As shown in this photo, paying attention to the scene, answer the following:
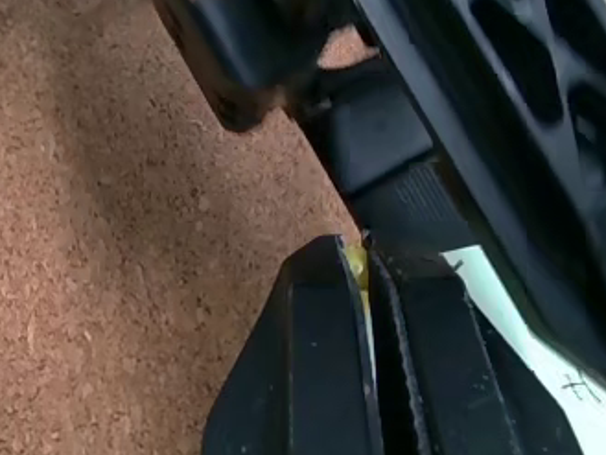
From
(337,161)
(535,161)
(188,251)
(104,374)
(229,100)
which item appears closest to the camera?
(535,161)

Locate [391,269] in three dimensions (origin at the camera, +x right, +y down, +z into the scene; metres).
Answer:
(0.010, 0.005, 0.082)

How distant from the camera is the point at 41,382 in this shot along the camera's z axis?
5.89 inches

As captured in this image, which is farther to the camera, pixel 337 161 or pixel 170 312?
pixel 170 312

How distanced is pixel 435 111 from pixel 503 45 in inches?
0.47

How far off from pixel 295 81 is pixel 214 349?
0.300ft

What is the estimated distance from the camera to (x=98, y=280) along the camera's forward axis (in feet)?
0.544

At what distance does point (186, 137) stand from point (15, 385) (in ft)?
0.266

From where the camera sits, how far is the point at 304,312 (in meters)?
0.074

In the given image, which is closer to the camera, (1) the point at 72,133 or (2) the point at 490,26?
(2) the point at 490,26

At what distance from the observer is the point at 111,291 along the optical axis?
0.167m

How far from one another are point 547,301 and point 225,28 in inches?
2.17

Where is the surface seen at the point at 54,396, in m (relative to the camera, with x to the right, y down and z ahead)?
(-0.052, 0.035, 0.150)

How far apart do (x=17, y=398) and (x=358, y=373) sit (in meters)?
0.102

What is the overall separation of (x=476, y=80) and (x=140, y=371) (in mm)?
107

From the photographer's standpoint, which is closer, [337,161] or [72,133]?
[337,161]

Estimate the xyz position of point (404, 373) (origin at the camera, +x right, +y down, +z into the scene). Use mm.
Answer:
(10, 14, 70)

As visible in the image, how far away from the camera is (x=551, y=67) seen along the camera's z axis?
0.085m

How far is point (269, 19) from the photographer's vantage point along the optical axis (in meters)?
0.099

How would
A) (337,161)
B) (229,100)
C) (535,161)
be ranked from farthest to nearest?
(337,161) → (229,100) → (535,161)

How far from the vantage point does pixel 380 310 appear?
3.17 inches

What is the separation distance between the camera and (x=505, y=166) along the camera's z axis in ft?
0.296

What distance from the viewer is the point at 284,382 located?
0.223 feet
